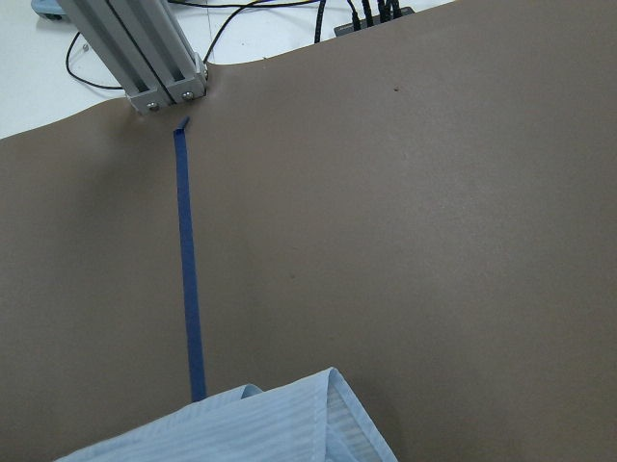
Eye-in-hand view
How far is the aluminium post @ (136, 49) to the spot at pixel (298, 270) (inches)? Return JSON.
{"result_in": 8.3}

